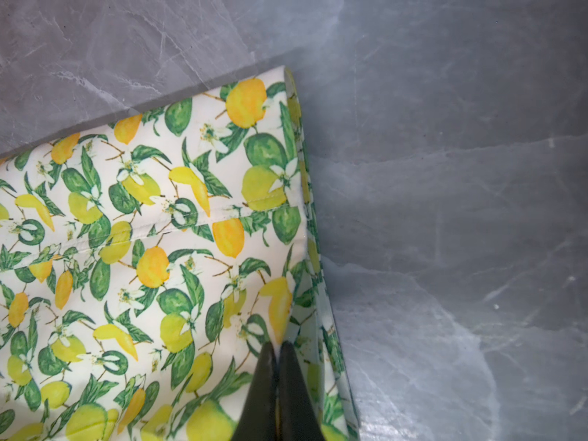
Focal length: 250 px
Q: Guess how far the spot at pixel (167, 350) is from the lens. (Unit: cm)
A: 14.8 cm
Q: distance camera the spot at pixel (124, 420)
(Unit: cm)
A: 14.4 cm
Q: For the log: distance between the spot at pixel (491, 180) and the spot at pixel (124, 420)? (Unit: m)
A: 0.234 m
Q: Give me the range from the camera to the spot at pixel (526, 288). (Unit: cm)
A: 11.9 cm
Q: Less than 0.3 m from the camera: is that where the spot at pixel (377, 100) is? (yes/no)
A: Yes
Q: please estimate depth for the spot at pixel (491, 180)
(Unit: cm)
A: 12.2 cm
